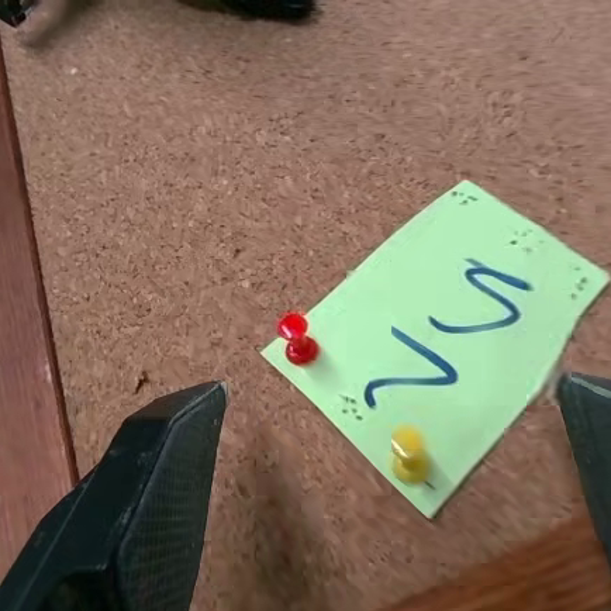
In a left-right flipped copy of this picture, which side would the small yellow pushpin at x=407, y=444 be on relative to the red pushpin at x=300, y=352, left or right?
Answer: left
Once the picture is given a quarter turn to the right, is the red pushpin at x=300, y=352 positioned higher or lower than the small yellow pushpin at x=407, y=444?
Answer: higher
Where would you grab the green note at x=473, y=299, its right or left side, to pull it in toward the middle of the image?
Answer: left
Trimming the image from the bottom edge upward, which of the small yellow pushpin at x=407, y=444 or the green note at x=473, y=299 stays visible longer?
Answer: the green note
